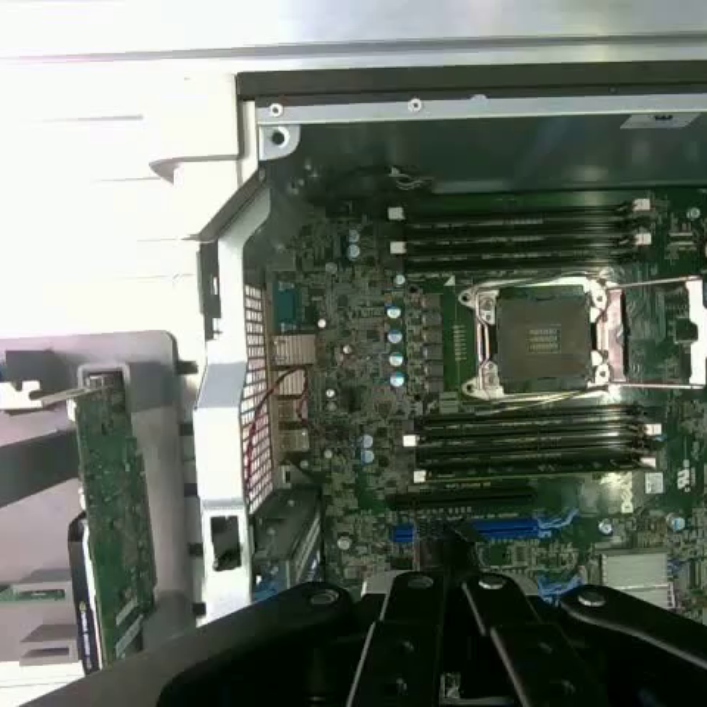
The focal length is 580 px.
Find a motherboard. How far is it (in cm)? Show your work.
Pixel: (529, 368)
Edge pixels: (511, 195), (520, 574)
Apparent span = √((520 - 511)² + (574 - 195)²) = 379 px
Real span ≈ 23.6 cm
Depth = focal length · real span / apparent span = 580 · 23.6 / 379 = 36.1 cm
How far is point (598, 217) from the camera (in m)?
0.355
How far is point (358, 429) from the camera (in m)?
0.358
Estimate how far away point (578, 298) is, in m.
0.357
